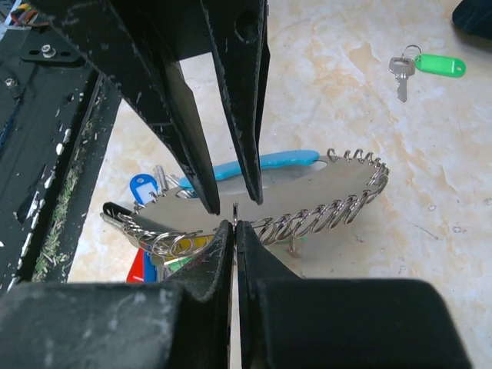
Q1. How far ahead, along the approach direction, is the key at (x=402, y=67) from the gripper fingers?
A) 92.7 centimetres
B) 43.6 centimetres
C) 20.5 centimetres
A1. C)

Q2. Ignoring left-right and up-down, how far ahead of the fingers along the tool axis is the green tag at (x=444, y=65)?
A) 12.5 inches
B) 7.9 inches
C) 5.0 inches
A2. B)

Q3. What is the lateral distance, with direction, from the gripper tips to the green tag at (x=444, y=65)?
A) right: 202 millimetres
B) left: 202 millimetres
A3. A)

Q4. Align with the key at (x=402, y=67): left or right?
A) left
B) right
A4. B)

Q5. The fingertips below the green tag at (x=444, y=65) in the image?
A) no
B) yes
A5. B)

